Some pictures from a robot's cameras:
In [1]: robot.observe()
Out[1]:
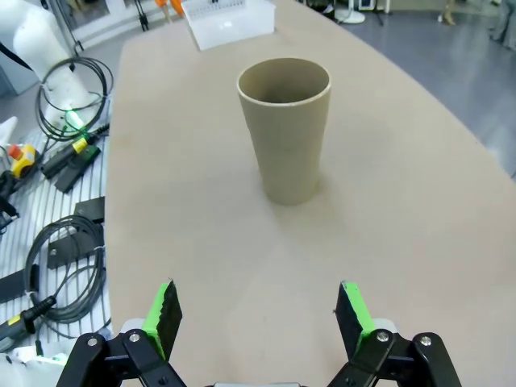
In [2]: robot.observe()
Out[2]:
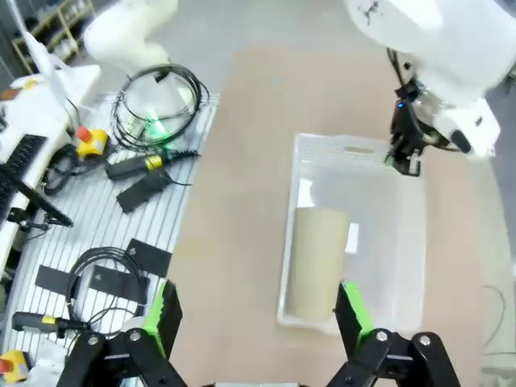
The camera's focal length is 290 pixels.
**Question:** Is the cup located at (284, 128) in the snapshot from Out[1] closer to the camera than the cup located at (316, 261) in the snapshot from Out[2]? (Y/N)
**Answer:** Y

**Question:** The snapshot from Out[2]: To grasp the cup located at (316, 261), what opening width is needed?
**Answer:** 7.5 cm

